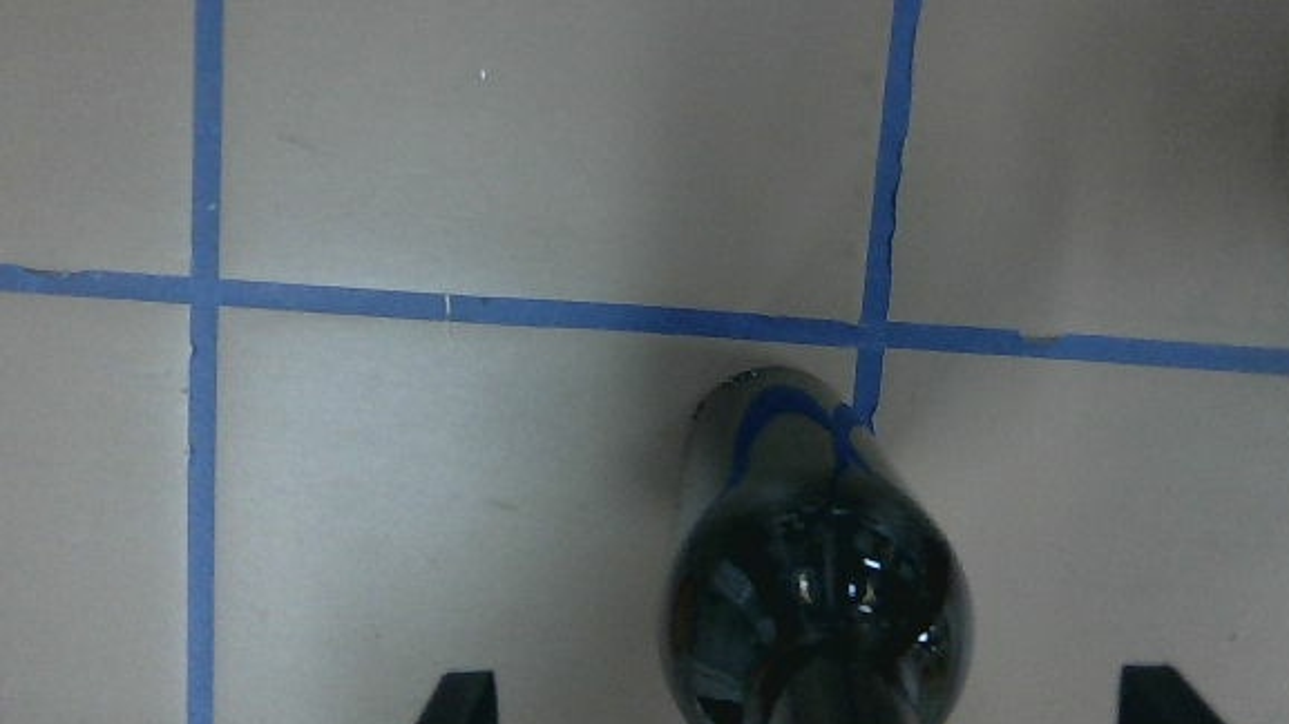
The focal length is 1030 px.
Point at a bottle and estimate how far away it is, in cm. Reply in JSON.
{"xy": [816, 631], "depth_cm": 20.5}
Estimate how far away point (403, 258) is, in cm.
37.1
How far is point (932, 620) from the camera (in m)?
0.218
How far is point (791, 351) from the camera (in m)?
0.379
